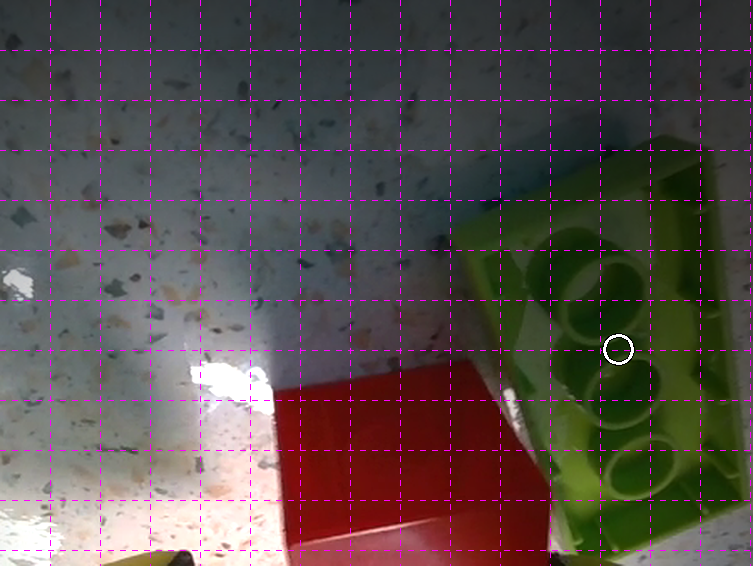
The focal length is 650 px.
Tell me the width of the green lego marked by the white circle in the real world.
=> 1.2 inches
